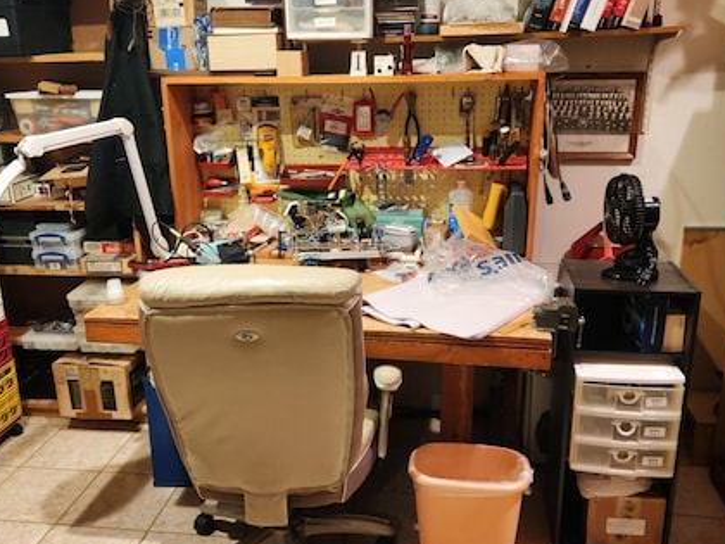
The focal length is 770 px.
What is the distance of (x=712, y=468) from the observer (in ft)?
9.20

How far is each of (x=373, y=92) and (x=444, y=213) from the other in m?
0.53

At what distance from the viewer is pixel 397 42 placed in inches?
110

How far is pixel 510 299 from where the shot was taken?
231 centimetres

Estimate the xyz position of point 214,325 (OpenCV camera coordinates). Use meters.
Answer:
(-0.33, 0.12, 1.68)

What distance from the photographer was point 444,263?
256 cm

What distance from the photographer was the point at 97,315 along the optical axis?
2303mm

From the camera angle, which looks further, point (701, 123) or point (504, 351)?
point (701, 123)

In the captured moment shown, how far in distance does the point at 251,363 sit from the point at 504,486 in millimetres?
850

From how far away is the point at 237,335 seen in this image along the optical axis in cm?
169

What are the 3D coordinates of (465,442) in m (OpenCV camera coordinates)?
(0.32, 0.54, 2.43)

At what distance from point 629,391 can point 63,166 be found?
2357mm

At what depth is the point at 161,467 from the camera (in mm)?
2665

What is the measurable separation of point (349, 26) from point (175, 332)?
1447 millimetres

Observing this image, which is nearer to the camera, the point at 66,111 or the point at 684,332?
the point at 684,332

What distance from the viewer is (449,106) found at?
9.45ft

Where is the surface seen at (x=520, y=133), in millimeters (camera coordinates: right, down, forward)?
(570, -498, 2815)

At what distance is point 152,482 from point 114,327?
30.5 inches

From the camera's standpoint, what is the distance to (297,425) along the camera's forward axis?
5.99 feet

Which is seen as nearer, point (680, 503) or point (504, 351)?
point (504, 351)

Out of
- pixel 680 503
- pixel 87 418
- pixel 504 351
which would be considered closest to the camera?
pixel 504 351

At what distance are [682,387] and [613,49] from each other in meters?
1.32

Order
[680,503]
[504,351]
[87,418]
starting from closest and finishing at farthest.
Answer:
1. [504,351]
2. [680,503]
3. [87,418]
